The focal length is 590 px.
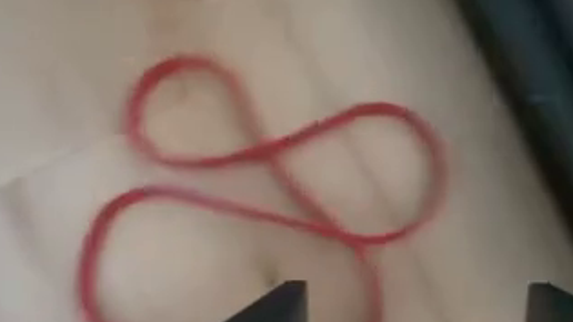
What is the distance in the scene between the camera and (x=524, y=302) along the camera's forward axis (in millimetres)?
122

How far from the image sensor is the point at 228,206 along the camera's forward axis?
0.425 ft

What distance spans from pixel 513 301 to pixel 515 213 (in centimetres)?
1.9

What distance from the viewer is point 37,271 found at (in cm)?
13.1

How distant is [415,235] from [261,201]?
34 mm

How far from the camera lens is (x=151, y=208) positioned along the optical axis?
0.131 metres

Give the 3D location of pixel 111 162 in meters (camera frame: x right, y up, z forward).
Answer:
(-0.037, -0.001, 0.133)

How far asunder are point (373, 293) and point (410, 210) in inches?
0.78

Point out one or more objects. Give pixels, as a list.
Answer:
- red rubber band [257,219]

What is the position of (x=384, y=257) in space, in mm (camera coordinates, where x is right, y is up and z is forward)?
(22, -21, 126)

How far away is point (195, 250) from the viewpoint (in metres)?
0.129

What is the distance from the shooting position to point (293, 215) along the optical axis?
0.422 feet

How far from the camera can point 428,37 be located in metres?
0.132

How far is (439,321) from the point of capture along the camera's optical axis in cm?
12.3
